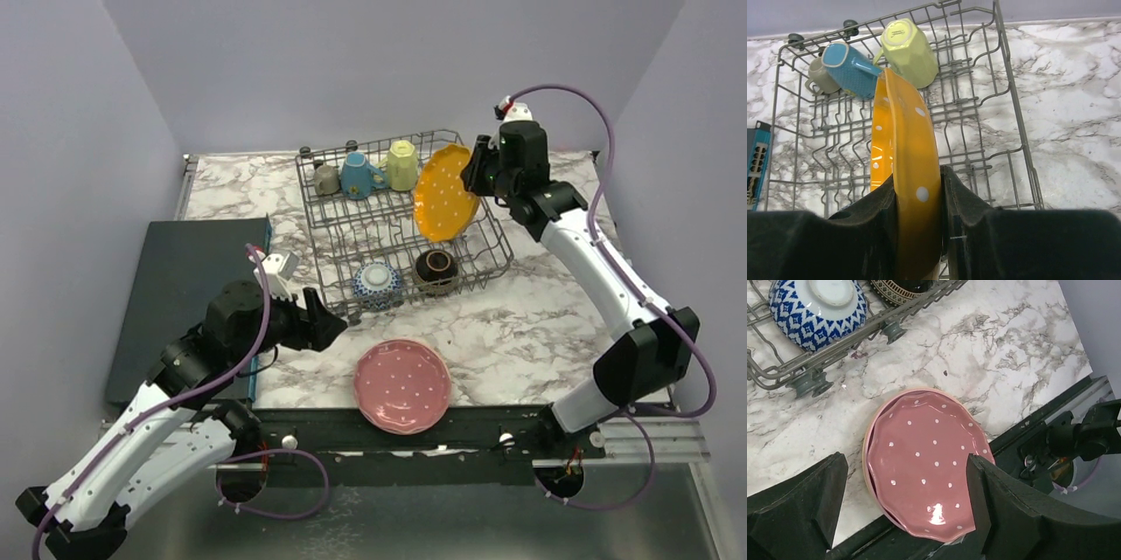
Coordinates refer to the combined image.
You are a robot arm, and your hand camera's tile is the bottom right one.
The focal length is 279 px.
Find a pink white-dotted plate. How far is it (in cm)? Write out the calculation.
Pixel: (927, 465)
Edges: (907, 532), (945, 393)
Size in pixels = sqrt((945 - 907)**2 + (532 - 393)**2) = 144 px
Physical size ~ 19.9 cm
Depth = focal length * physical size / size in pixels = 279 * 19.9 / 144 = 38.6 cm
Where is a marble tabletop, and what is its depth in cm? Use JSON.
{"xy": [994, 345], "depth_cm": 52.6}
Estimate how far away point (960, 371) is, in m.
0.473
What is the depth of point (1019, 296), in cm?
58.9
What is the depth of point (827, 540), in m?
0.118
